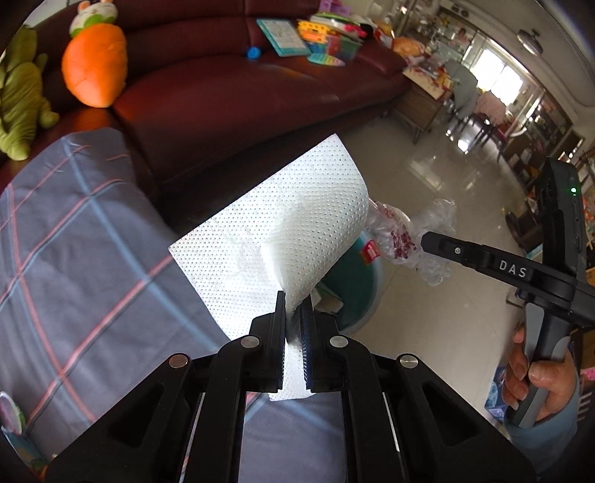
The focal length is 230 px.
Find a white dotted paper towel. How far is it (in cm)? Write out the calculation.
Pixel: (288, 230)
Opposite edges: (250, 191), (315, 284)
Span in the image = √((315 − 250)² + (284 − 191)²) = 113 px
Actual span ≈ 5.9 cm
Distance from the camera = focal length × actual span ÷ span in the image = 230 × 5.9 ÷ 113 = 12.0 cm
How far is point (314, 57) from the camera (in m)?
0.847
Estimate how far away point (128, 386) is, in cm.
13.6
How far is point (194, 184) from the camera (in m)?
0.578
